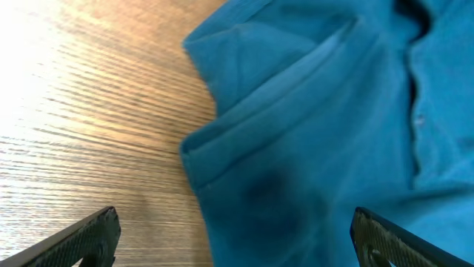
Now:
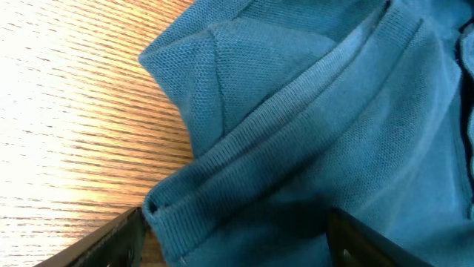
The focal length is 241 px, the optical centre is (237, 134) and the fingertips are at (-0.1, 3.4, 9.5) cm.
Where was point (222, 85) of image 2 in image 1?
[241, 67]
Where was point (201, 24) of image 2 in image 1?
[224, 24]
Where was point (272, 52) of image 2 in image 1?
[274, 47]
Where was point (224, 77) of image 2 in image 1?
[243, 61]
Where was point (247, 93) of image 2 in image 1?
[256, 74]
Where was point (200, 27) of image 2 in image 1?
[223, 26]
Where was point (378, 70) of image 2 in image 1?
[347, 65]
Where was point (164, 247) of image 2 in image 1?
[193, 178]
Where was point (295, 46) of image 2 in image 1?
[288, 44]
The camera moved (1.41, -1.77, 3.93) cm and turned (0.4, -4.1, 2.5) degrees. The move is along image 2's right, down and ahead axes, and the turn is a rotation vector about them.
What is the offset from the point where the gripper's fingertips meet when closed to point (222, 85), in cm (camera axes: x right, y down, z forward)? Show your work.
Match in image 1: (241, 67)
Lens distortion: small
Without the rotation = (241, 67) rotated by (-0.4, 4.1, -2.5) degrees = (255, 68)
Shift in x = 255 - 222 = 33 px
Pixels from centre = 255 - 237 = 18 px
Depth = (focal length * move right - pixels from centre * move ahead) / shift = (241 * 1.41 - 18 * 3.93) / 33 = (339.81 - 70.74) / 33 = 269.07 / 33 = 8.2 cm
Right of the camera = (x - centre x) * depth / focal length = (222 - 237) * 8.2 / 241 = -0.5 cm
Down from the camera = (y - centre y) * depth / focal length = (85 - 134) * 8.2 / 241 = -1.7 cm
Offset = (right, down, depth) - fingertips = (-0.5, -1.7, 8.2) - (-0.1, 3.4, 9.5) = (-0.4, -5.1, -1.3) cm
Is that point where the fingertips would close? no
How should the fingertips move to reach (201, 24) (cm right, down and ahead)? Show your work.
Match in image 1: (224, 24)
Lens distortion: small
Without the rotation = (224, 24) rotated by (-0.4, 4.1, -2.5) degrees = (237, 27)
Shift in x = 237 - 201 = 36 px
Pixels from centre = 237 - 237 = 0 px
Depth = (focal length * move right - pixels from centre * move ahead) / shift = (241 * 1.41 - 0 * 3.93) / 36 = (339.81 - 0) / 36 = 339.81 / 36 = 9.4 cm
Right of the camera = (x - centre x) * depth / focal length = (201 - 237) * 9.4 / 241 = -1.4 cm
Down from the camera = (y - centre y) * depth / focal length = (24 - 134) * 9.4 / 241 = -4.3 cm
Offset = (right, down, depth) - fingertips = (-1.4, -4.3, 9.4) - (-0.1, 3.4, 9.5) = (-1.3, -7.7, -0.1) cm
Is that point where the fingertips would close? no
